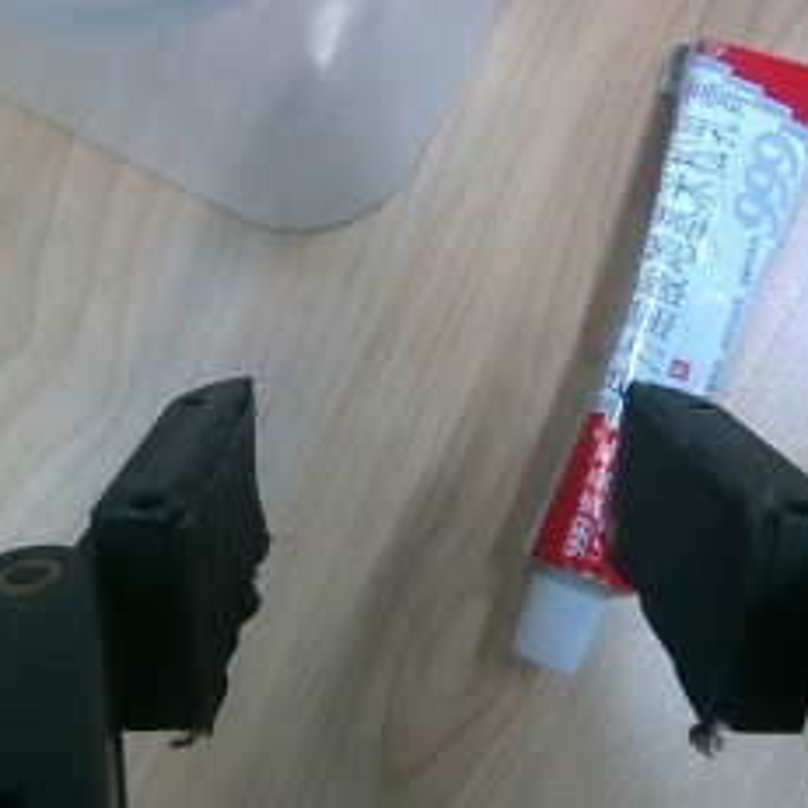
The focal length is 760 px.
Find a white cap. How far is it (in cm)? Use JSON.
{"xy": [564, 603], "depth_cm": 14.0}
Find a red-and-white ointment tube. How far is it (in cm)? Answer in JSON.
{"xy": [757, 99], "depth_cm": 14.7}
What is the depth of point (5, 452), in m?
0.178
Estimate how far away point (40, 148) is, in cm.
18.1
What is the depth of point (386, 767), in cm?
16.1
